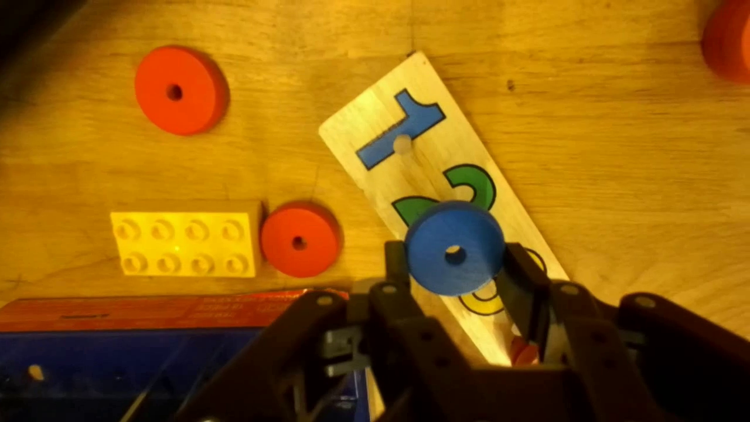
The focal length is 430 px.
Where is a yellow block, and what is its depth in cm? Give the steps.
Pixel: (184, 243)
Edges: (115, 238), (258, 238)
Apparent span = 258 - 115 = 143 px
True span: about 6.3 cm
Distance from the camera = focal length * true span / apparent span = 430 * 6.3 / 143 = 18.9 cm
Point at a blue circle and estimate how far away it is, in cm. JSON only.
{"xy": [430, 252], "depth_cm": 15.6}
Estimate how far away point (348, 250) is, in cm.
20.7
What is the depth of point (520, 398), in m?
0.09
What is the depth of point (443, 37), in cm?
17.3
